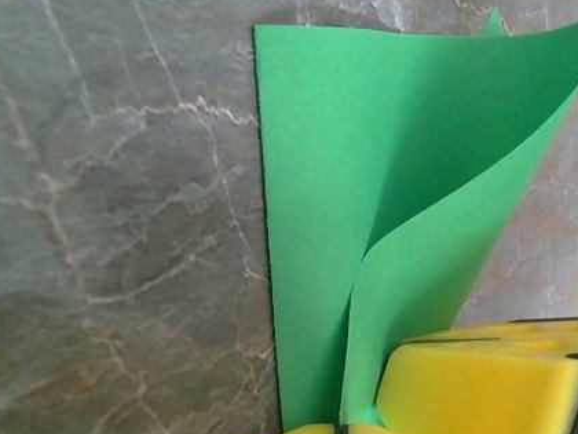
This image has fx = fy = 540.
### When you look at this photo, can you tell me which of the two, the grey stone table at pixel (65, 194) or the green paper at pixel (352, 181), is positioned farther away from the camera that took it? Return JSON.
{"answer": "green paper"}

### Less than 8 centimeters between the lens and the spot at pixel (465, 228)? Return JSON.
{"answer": false}

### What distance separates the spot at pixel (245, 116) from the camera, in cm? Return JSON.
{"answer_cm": 7.5}

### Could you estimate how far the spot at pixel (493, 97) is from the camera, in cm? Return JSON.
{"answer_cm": 10.3}

